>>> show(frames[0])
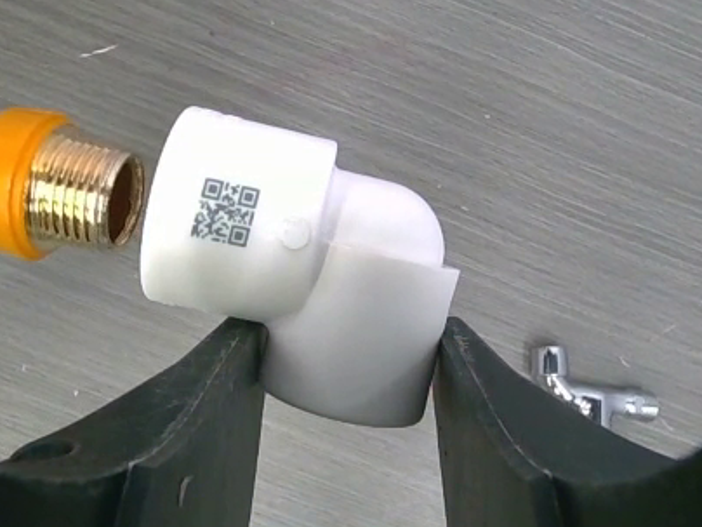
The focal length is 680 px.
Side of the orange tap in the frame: left.
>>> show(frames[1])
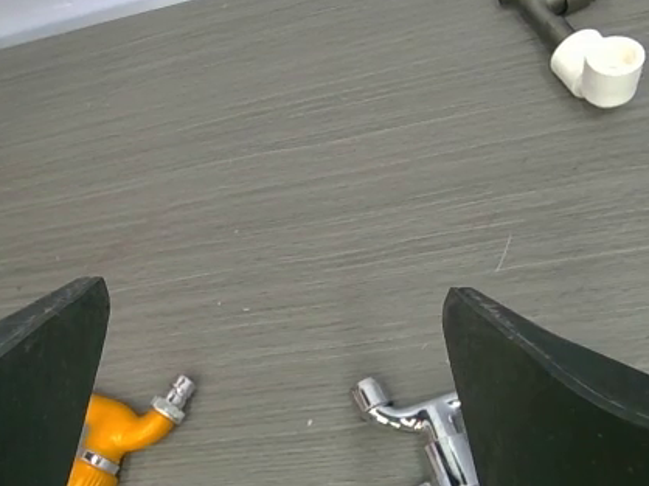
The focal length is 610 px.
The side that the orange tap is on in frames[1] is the left.
